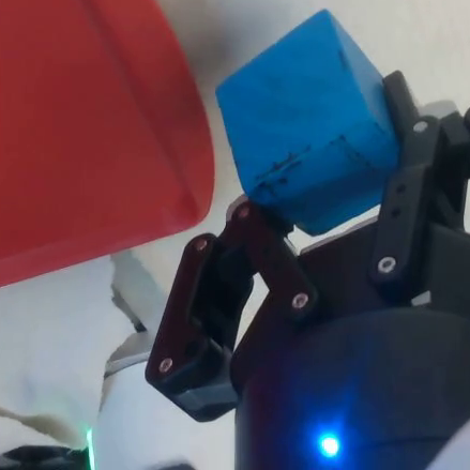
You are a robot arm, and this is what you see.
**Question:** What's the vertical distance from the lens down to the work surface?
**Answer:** The camera is 0.258 meters above the work surface.

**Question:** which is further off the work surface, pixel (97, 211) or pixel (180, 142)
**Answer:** The one that's higher is pixel (180, 142).

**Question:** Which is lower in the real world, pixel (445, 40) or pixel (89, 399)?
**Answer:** Of pixel (445, 40) and pixel (89, 399), pixel (445, 40) is lower.

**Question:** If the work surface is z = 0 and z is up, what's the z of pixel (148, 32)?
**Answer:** Pixel (148, 32) is 0.030 meters above the work surface.

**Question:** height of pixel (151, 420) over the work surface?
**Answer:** Measured up from the work surface, pixel (151, 420) is at 0.064 meters.

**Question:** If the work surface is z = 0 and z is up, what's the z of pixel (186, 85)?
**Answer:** Relative to the work surface, the height of pixel (186, 85) is 0.029 meters.

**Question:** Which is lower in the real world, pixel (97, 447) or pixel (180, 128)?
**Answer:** Of pixel (97, 447) and pixel (180, 128), pixel (180, 128) is lower.

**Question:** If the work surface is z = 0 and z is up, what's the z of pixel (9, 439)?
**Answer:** Measured up from the work surface, pixel (9, 439) is at 0.017 meters.

